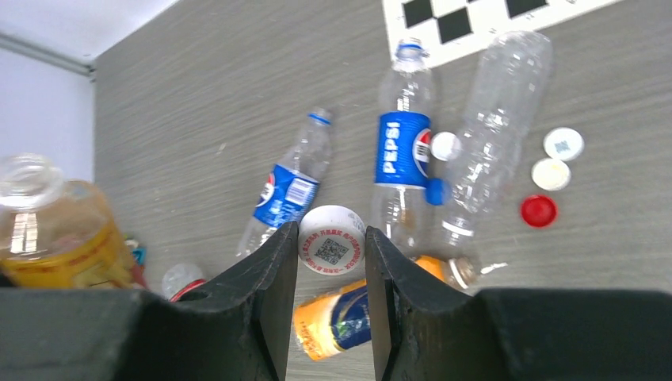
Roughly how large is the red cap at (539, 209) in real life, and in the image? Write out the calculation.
Actual size ≈ 3.2 cm
Opposite edges: (539, 194), (539, 227)
Size in pixels = 227 − 194 = 33 px
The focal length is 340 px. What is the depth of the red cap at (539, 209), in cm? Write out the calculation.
Depth = focal length × actual size / size in pixels = 340 × 3.2 / 33 = 33.0 cm
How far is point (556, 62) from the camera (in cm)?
34.2
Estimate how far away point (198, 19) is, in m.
0.64
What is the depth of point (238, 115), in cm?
56.5
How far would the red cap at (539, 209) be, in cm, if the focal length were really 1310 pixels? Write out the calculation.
Depth = focal length × actual size / size in pixels = 1310 × 3.2 / 33 = 127.0 cm
